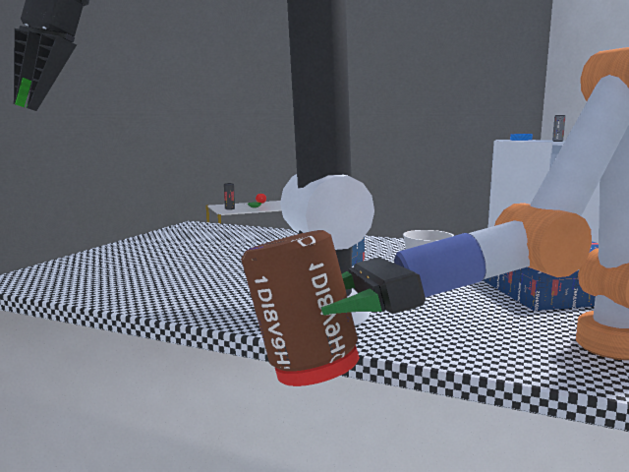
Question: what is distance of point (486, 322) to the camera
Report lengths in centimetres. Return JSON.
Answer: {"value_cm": 73.8}

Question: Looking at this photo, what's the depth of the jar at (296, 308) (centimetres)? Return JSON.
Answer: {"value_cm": 45.5}

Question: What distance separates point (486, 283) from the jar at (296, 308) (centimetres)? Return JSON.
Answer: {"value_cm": 55.6}

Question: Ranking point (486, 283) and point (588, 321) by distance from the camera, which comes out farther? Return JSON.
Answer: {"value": "point (486, 283)"}

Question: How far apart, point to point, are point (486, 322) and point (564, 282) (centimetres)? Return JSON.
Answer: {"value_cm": 14.6}

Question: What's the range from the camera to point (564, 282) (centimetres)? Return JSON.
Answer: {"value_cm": 77.7}

